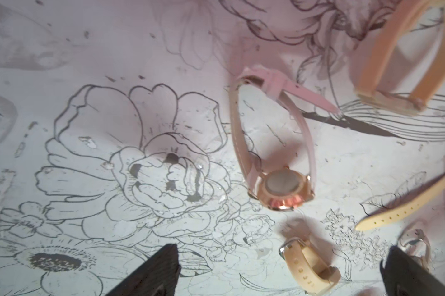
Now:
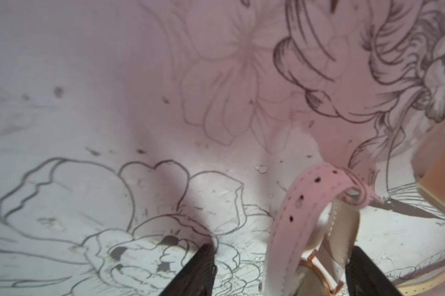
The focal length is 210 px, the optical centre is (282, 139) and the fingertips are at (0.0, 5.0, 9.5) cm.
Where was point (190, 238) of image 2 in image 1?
[187, 156]
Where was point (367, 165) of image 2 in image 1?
[313, 83]
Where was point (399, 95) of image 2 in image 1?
[319, 18]
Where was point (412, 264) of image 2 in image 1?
[391, 190]
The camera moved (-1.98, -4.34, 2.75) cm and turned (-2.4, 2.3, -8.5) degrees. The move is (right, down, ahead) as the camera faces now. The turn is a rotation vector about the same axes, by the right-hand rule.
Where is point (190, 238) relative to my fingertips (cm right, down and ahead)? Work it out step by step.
Same point in image 1: (187, 156)
Lens distortion: small
Corrected for the turn = (187, 156) rotated by (2.4, -2.3, 8.5) degrees = (176, 132)
Parallax in y = 132 - 238 = -106 px
Pixels from centre = 132 - 139 = -7 px
Depth = (focal length * move down - pixels from centre * move ahead) / parallax = (210 * (-4.34) - (-7) * 2.75) / (-106) = (-911.4 - (-19.25)) / (-106) = -892.15 / (-106) = 8.4 cm
Right of the camera ~ -3.7 cm
Down from the camera ~ 3.7 cm
From the fingertips = (right, down, depth) - fingertips = (-3.7, 3.7, 8.4) - (0.0, 5.0, 9.5) = (-3.7, -1.3, -1.1) cm
Between the fingers? maybe
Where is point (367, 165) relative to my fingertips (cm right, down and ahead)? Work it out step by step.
Same point in image 1: (313, 83)
Lens distortion: small
Corrected for the turn = (313, 83) rotated by (2.4, -2.3, 8.5) degrees = (313, 78)
Parallax in y = 78 - 165 = -87 px
Pixels from centre = 78 - 139 = -61 px
Depth = (focal length * move down - pixels from centre * move ahead) / parallax = (210 * (-4.34) - (-61) * 2.75) / (-87) = (-911.4 - (-167.75)) / (-87) = -743.65 / (-87) = 8.5 cm
Right of the camera = (x - centre x) * depth / focal length = (367 - 282) * 8.5 / 210 = 3.4 cm
Down from the camera = (y - centre y) * depth / focal length = (165 - 139) * 8.5 / 210 = 1.1 cm
From the fingertips = (right, down, depth) - fingertips = (3.4, 1.1, 8.5) - (0.0, 5.0, 9.5) = (3.4, -3.9, -1.0) cm
Between the fingers? no
